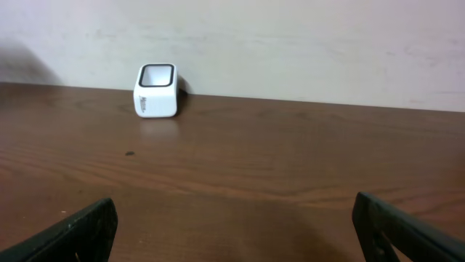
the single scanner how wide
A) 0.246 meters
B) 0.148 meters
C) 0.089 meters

C

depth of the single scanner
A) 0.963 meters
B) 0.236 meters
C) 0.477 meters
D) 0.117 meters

C

